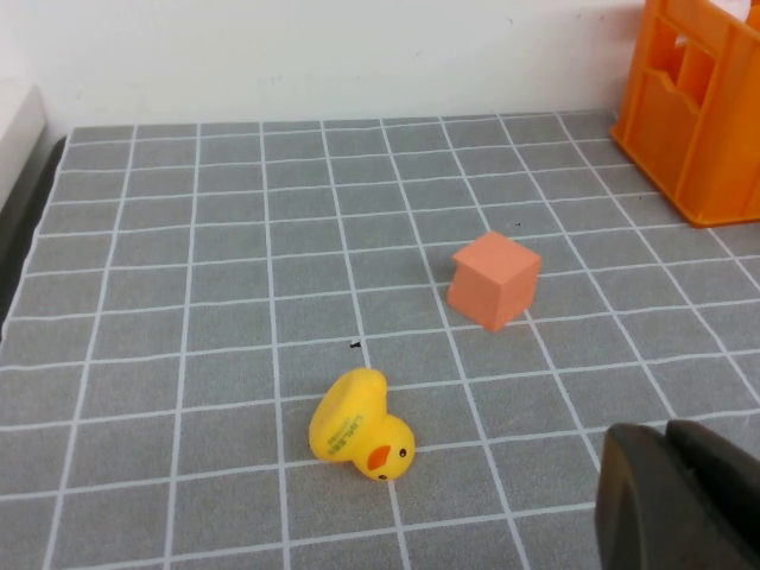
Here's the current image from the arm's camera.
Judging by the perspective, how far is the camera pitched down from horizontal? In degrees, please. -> 39
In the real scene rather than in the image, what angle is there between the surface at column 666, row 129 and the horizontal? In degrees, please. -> 87
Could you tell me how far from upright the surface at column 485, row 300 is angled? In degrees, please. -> 1
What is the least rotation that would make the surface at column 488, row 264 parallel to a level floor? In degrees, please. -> 2
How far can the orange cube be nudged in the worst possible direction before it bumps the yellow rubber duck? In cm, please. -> 9.7
